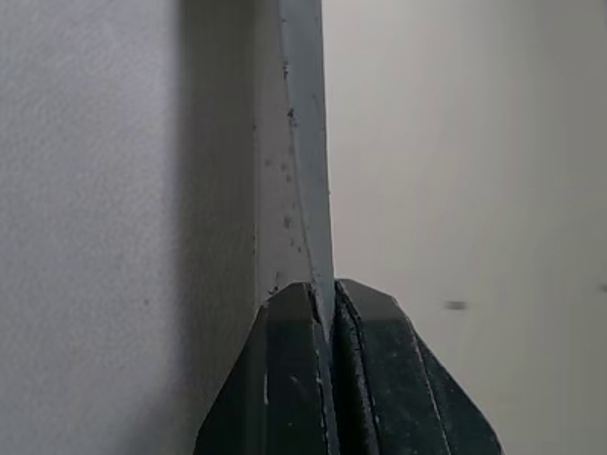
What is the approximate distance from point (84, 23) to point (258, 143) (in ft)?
0.149

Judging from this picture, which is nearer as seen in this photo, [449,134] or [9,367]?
[9,367]

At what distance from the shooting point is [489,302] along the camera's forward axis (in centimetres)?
13.8

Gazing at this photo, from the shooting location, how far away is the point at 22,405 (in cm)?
9.9

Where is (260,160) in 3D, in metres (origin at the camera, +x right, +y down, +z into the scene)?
(-0.009, -0.014, 0.126)

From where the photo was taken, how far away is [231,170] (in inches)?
4.95

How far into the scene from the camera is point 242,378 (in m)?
0.067

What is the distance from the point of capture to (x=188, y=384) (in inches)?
4.27

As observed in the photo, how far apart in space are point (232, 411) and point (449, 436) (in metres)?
0.023

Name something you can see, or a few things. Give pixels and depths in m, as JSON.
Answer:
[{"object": "case", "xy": [293, 128], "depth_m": 0.106}]

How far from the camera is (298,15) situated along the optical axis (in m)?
0.109

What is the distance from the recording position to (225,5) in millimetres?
137

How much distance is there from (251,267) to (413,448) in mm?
65

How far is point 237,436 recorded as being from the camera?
60 millimetres

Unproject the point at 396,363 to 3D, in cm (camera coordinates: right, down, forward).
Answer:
(1.1, 1.6, 7.1)

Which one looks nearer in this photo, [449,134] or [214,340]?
[214,340]
